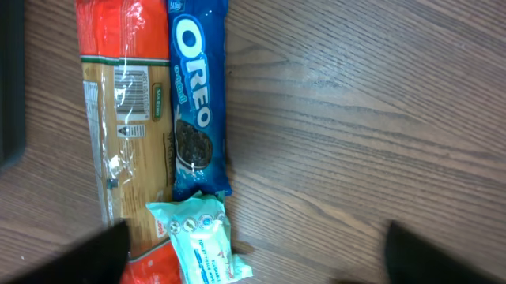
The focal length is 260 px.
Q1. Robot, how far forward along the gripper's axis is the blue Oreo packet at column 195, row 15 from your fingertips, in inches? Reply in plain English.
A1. Along where the gripper points, the separation between its tips and the blue Oreo packet at column 195, row 15 is 6.0 inches.

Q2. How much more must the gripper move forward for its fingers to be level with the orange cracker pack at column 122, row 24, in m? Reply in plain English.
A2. Projected onto the approach axis, the distance from the fingertips to the orange cracker pack at column 122, row 24 comes to 0.140 meters.

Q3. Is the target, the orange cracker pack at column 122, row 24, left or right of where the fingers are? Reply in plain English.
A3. Horizontally, the orange cracker pack at column 122, row 24 is offset from the gripper to the left.

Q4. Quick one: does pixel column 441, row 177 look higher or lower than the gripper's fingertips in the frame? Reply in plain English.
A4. In the frame, pixel column 441, row 177 appears higher than the gripper's fingertips.

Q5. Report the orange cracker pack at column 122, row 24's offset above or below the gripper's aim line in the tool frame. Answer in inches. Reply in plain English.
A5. The up/down offset of the orange cracker pack at column 122, row 24 from the tool axis, in the gripper's frame, is 2.7 inches up.

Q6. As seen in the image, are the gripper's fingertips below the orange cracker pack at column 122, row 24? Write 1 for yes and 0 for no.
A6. 1.

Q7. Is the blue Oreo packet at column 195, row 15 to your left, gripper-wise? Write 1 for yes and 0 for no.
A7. 1

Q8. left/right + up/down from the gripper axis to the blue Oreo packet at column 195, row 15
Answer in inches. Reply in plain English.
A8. Aligning the claw with the blue Oreo packet at column 195, row 15 in the gripper's frame takes 1.8 inches left and 2.9 inches up.

